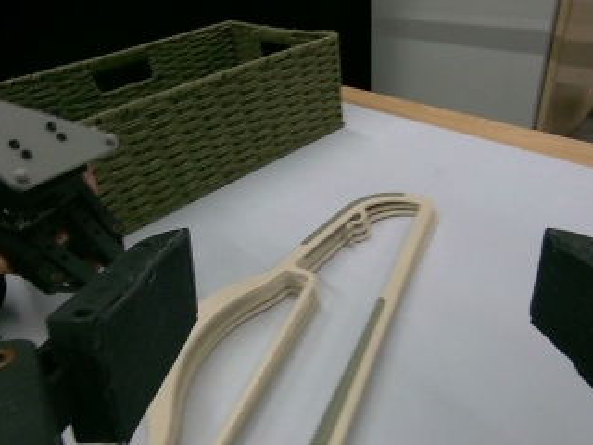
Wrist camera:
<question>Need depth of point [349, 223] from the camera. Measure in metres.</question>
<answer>0.36 metres.</answer>
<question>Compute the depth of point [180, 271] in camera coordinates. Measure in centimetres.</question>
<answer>9 centimetres.</answer>
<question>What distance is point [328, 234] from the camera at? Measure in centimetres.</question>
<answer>35 centimetres.</answer>
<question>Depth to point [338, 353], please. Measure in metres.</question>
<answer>0.27 metres.</answer>
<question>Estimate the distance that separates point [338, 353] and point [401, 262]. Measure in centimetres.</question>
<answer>9 centimetres.</answer>
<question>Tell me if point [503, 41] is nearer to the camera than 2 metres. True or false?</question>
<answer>True.</answer>
